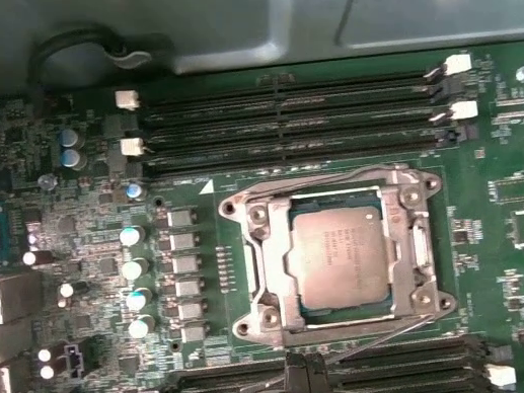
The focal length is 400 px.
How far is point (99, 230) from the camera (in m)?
0.18
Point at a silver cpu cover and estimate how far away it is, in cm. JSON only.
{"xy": [331, 259], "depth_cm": 17.7}
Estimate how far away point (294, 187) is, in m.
0.18
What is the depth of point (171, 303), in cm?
18.3
